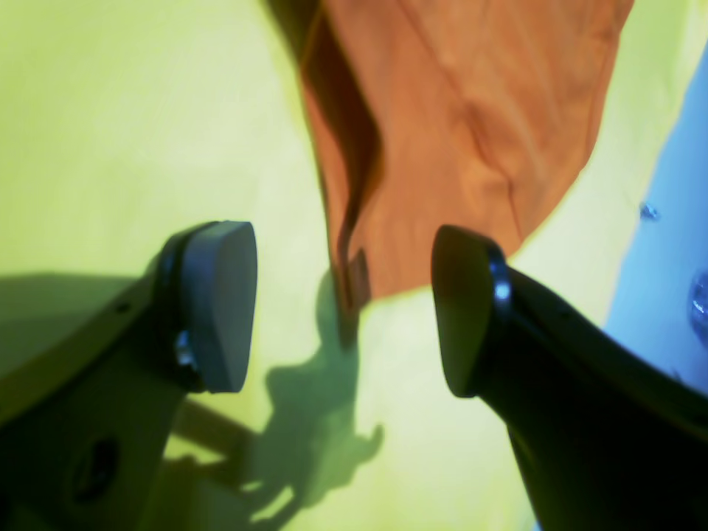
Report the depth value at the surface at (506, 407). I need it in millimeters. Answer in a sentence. From the look of it, the surface at (506, 407) is 81 mm from the camera.
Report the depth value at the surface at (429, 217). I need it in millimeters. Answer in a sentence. From the look of it, the surface at (429, 217) is 187 mm from the camera.
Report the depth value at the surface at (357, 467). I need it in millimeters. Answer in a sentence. From the look of it, the surface at (357, 467) is 181 mm from the camera.
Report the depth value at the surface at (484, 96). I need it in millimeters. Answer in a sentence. From the look of it, the surface at (484, 96) is 201 mm from the camera.
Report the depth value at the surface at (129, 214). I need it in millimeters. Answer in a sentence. From the look of it, the surface at (129, 214) is 107 mm from the camera.
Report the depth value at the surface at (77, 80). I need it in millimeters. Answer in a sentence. From the look of it, the surface at (77, 80) is 95 mm from the camera.
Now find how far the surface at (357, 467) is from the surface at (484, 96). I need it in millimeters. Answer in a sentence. The 3D distance between the surface at (484, 96) and the surface at (357, 467) comes to 185 mm.
